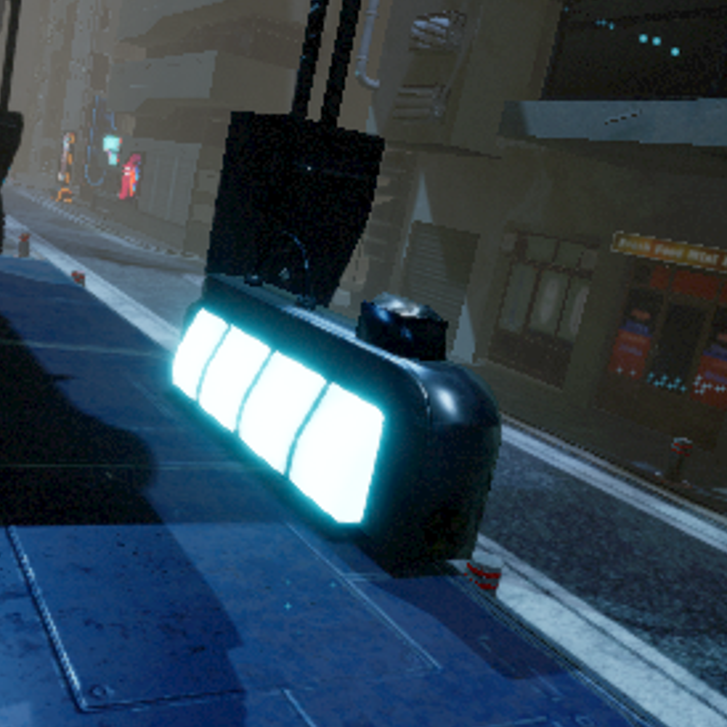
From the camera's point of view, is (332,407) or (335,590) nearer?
(335,590)

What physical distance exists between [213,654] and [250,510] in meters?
0.62

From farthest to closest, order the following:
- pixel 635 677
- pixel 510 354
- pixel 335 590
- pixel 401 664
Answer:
pixel 510 354 → pixel 635 677 → pixel 335 590 → pixel 401 664

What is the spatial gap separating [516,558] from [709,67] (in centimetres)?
648

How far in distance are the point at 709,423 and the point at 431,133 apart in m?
7.28

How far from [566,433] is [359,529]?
11310 millimetres

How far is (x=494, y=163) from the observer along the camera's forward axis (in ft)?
56.7

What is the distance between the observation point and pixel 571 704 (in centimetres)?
144

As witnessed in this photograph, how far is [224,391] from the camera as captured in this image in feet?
7.61

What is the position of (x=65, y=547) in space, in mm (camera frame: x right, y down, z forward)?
(-560, 344, 1527)

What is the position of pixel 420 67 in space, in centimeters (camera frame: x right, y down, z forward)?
(104, -583, 1700)

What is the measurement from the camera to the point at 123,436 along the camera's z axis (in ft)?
7.26

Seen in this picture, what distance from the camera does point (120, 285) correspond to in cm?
1806

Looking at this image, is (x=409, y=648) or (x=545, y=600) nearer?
(x=409, y=648)

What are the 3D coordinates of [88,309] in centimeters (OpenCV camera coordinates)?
(-130, -26, 387)

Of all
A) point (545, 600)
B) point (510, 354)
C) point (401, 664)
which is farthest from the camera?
point (510, 354)

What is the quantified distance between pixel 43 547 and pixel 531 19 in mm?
16678

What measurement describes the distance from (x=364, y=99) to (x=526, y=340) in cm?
1631

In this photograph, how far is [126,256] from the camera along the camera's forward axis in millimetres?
23569

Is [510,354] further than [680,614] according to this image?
Yes

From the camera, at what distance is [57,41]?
57117 millimetres

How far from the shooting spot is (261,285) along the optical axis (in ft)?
8.35

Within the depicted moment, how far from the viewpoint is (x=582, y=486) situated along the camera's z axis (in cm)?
1035
